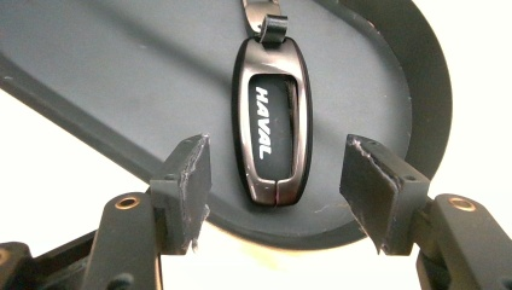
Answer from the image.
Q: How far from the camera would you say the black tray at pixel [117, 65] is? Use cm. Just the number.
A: 15
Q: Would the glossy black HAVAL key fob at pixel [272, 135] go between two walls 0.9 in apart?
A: no
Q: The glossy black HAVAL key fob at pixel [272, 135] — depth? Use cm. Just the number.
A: 14
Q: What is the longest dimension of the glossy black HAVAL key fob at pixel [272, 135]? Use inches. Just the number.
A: 3
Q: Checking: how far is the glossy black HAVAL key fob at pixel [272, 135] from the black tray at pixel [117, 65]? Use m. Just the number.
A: 0.10
